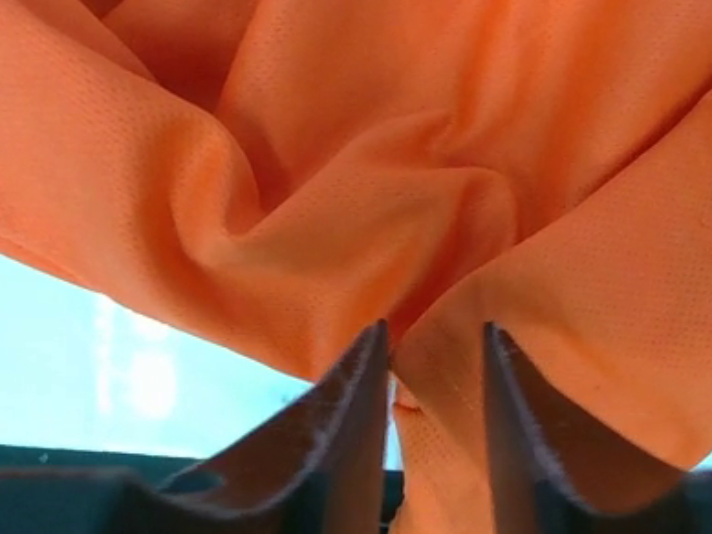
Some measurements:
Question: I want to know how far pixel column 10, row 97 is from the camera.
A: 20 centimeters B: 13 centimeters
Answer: B

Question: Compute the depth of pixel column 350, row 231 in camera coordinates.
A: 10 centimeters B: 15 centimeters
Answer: B

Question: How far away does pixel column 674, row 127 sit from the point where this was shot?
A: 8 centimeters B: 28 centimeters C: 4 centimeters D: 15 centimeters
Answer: D

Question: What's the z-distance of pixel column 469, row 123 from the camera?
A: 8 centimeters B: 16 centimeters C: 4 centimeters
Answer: B

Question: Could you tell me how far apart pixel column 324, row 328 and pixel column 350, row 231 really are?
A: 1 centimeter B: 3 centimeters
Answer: B

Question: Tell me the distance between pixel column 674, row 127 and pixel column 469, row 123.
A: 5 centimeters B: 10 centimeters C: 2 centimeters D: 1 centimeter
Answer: A

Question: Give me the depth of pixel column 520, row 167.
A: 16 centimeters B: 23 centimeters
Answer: A

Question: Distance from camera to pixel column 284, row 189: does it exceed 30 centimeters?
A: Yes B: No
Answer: B

